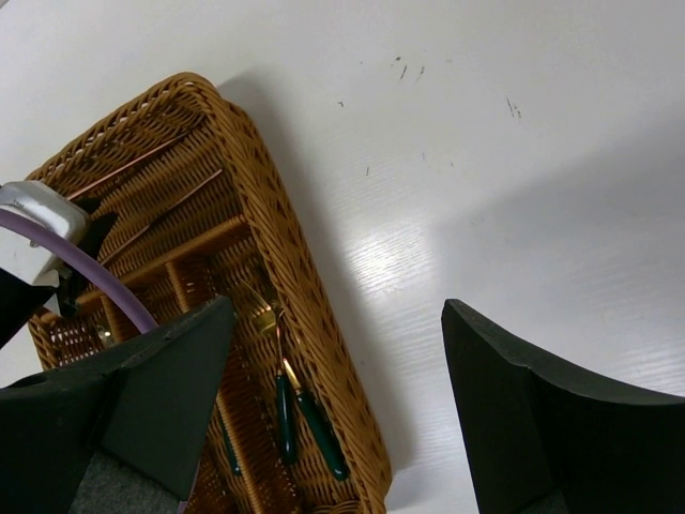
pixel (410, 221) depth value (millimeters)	333
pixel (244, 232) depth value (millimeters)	353
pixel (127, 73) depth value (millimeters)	414
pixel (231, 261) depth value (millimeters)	382
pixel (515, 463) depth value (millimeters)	83
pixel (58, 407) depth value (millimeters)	62
